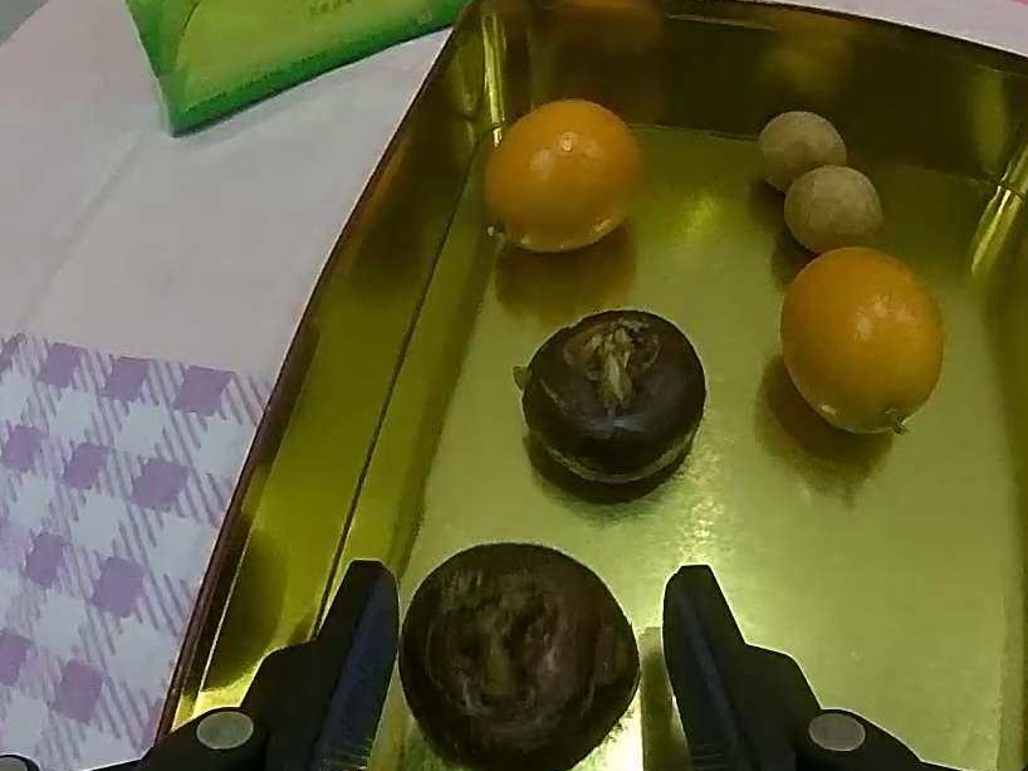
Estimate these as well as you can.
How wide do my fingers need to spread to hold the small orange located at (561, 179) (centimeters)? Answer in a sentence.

The real width of the small orange located at (561, 179) is roughly 3.9cm.

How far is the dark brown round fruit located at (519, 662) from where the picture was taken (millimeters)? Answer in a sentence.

Seen from the camera, the dark brown round fruit located at (519, 662) lies at a depth of 117mm.

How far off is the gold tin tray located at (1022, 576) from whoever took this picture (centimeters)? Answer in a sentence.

From where the picture was taken, the gold tin tray located at (1022, 576) is about 14.0cm away.

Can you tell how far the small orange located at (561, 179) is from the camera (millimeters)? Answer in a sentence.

Seen from the camera, the small orange located at (561, 179) lies at a depth of 174mm.

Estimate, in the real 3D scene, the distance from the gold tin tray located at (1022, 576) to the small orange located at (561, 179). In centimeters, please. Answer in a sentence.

Measured point to point, the gold tin tray located at (1022, 576) and the small orange located at (561, 179) are 13.8cm apart.

